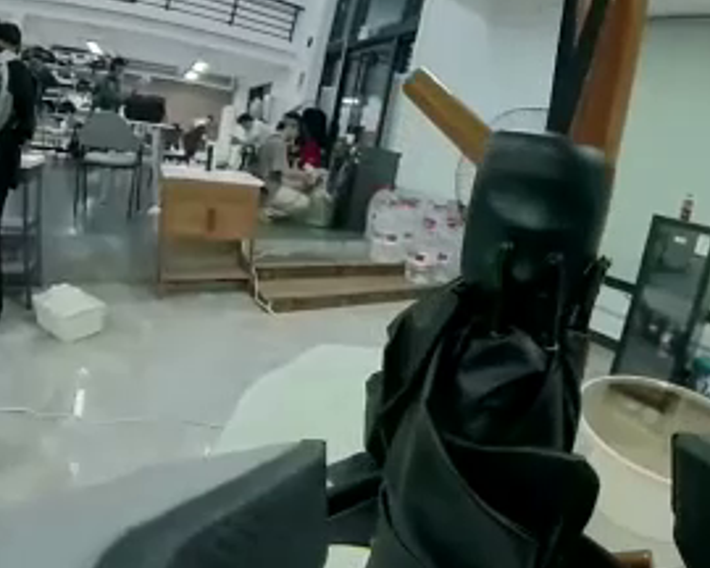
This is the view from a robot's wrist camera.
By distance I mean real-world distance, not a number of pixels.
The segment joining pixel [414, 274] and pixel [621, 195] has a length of 182 cm.
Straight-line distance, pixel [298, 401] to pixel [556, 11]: 350 cm.
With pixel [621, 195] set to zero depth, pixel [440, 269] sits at 80 cm.
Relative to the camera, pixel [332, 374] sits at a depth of 126 cm.
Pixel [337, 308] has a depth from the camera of 279 cm.
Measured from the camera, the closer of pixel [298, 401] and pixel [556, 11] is pixel [298, 401].
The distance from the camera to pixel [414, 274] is 330 cm.
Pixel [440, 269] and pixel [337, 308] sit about 101 cm from each other.
